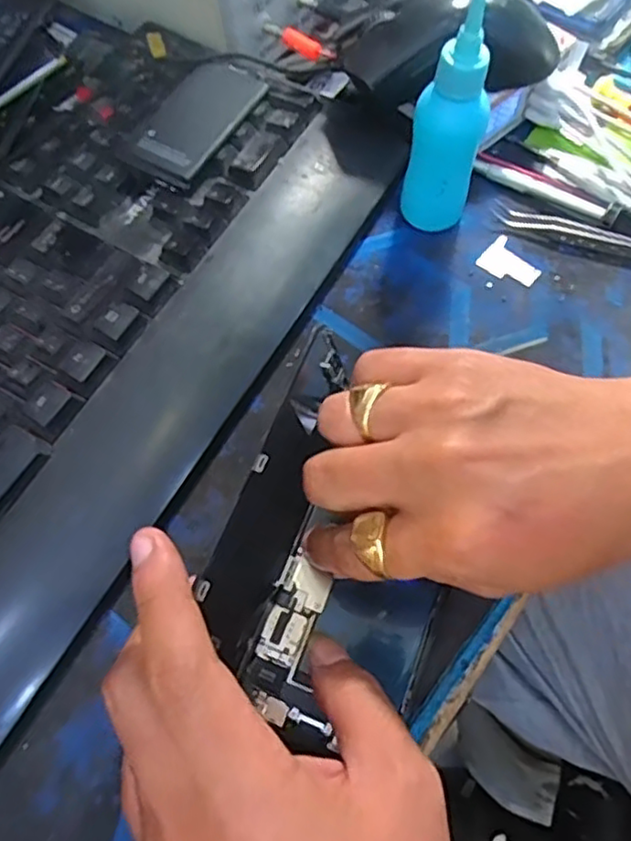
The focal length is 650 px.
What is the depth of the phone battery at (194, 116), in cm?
35.6
